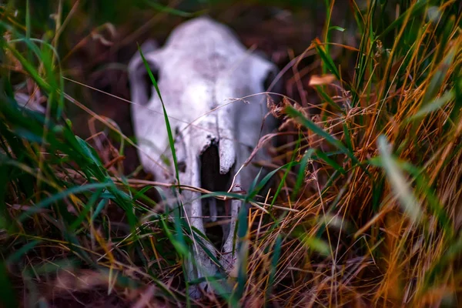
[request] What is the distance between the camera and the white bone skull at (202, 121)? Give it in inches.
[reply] around 19 inches
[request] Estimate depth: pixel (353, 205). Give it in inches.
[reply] around 17 inches
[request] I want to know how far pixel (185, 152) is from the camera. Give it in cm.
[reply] around 47 centimeters
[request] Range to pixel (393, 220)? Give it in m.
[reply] around 0.42 meters
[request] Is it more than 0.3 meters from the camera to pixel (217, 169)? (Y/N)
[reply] Y
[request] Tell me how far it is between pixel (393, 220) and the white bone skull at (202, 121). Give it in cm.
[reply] around 15 centimeters
